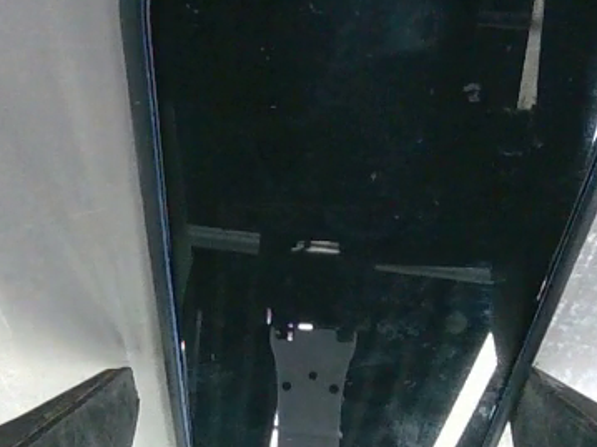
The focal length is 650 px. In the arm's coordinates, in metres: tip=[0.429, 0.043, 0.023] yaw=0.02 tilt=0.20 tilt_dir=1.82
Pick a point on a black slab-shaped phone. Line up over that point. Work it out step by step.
Black slab-shaped phone: pixel (384, 100)
Going straight down, the gripper lands at: (318, 385)
Offset right in the picture ≈ 0.011 m
Offset up in the picture ≈ 0.070 m
Picture right, in the arm's axes = (cos(yaw), sin(yaw)) = (cos(0.02), sin(0.02)) = (1.000, 0.020)
Picture up, in the arm's axes = (-sin(yaw), cos(yaw)) = (-0.020, 1.000)
Move = offset right × picture right + offset up × picture up = 0.011 × (1.000, 0.020) + 0.070 × (-0.020, 1.000) = (0.010, 0.070) m
Target = tip + move = (0.429, 0.043) + (0.010, 0.070) = (0.439, 0.113) m
Distance to move = √(0.010² + 0.070²) = 0.071 m
Lined up to begin with (within 0.02 m)? 0.071 ≥ 0.02, so no
